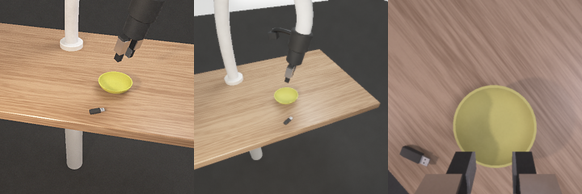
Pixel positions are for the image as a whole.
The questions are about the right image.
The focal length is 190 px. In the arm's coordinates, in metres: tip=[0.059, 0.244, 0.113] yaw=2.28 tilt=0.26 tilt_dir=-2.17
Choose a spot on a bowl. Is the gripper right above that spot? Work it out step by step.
Bowl: at (494, 125)
Spot straight below the gripper: (504, 131)
Offset right in the picture: about -0.013 m
Offset up in the picture: about 0.009 m
Picture right, in the arm's axes = (cos(yaw), sin(yaw)) = (cos(2.28), sin(2.28)) = (-0.651, 0.759)
Picture up, in the arm's axes = (-sin(yaw), cos(yaw)) = (-0.759, -0.651)
Move = offset right * picture right + offset up * picture up = -0.013 * (-0.651, 0.759) + 0.009 * (-0.759, -0.651) = (0.002, -0.016) m
New position = tip + move = (0.059, 0.244) + (0.002, -0.016) = (0.061, 0.228) m
Length of the move = sqrt(0.002^2 + (-0.016)^2) = 0.016 m
Lined up (within 0.02 m)? 0.016 < 0.02, so yes
